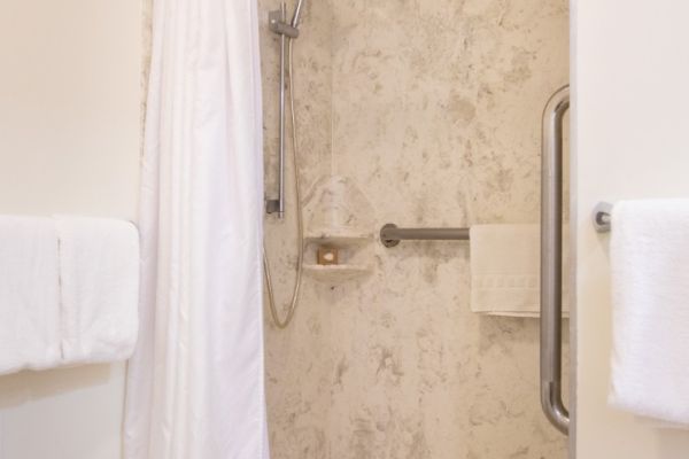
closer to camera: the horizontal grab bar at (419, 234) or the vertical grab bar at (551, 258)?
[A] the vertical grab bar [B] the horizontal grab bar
A
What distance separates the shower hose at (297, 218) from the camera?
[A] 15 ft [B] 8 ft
B
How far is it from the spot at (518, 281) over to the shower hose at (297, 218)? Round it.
2 ft.
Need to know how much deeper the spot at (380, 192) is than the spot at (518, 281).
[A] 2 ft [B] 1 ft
B
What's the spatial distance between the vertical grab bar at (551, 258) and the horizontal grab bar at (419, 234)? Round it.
2 ft.
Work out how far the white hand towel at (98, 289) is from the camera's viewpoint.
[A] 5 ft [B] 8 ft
A
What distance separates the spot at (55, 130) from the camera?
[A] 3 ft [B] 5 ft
B
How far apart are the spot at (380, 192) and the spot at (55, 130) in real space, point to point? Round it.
3 ft.
